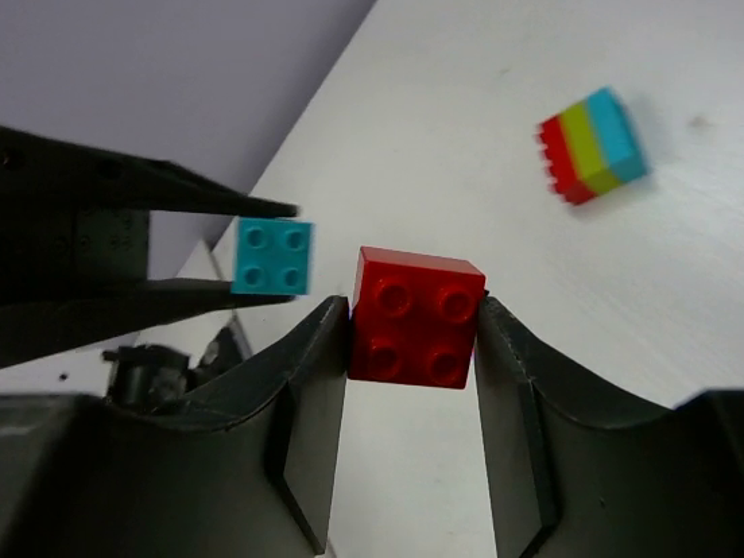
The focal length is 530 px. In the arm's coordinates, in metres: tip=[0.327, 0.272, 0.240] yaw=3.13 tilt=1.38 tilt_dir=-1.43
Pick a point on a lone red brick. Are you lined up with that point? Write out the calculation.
Lone red brick: pixel (415, 316)
Where the gripper would land, going straight down: (410, 306)
Offset right in the image ≈ 0.009 m
Offset up in the image ≈ -0.007 m
Image right, in the arm's axes = (cos(yaw), sin(yaw)) = (cos(3.13), sin(3.13)) = (-1.000, 0.012)
Image up, in the arm's axes = (-sin(yaw), cos(yaw)) = (-0.012, -1.000)
Move = offset right × image right + offset up × image up = 0.009 × (-1.000, 0.012) + (-0.007) × (-0.012, -1.000) = (-0.009, 0.007) m
New position = tip + move = (0.327, 0.272) + (-0.009, 0.007) = (0.318, 0.279) m
Length of the move = √((-0.009)² + 0.007²) = 0.011 m
Lined up (within 0.02 m)? 0.011 < 0.02, so yes
